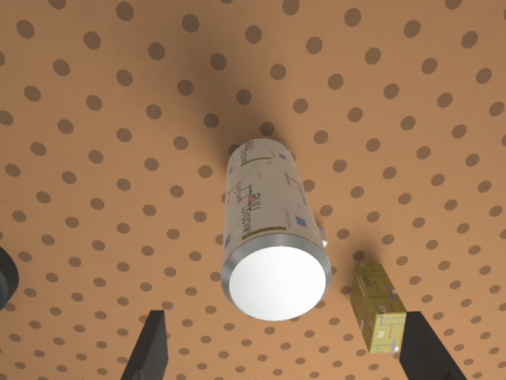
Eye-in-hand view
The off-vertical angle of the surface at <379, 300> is 0°.
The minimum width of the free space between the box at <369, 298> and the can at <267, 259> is 4.1 inches.
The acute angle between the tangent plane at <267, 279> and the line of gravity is 90°.
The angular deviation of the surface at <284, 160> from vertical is 0°.
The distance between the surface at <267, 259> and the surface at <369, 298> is 6.8 inches.
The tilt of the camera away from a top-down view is 28°.
